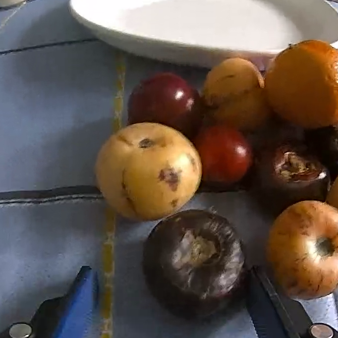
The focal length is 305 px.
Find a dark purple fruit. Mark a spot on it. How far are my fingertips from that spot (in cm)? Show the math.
Where the fingertips would meet: pixel (172, 273), depth ≈ 13.1 cm
Dark purple fruit: pixel (196, 264), depth ≈ 10.9 cm
Forward = object depth - fingertip depth = 10.9 - 13.1 = -2.2 cm
Right of the fingertips ≈ 0.9 cm
Down from the fingertips ≈ -0.9 cm
Total distance = √(forward² + right² + down²) = √((-2.2)² + 0.9² + (-0.9)²) = 2.5 cm
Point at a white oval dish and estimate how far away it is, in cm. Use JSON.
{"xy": [206, 5], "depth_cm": 27.9}
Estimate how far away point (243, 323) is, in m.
0.117
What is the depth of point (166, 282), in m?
0.106
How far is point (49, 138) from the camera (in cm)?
17.3
